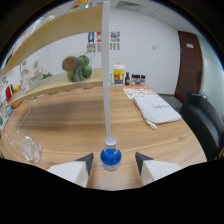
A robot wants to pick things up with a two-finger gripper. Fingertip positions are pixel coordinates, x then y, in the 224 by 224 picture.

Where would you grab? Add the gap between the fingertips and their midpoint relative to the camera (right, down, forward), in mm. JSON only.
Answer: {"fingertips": [[93, 150], [127, 148]], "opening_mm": 58, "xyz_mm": [-2, 63, 137]}

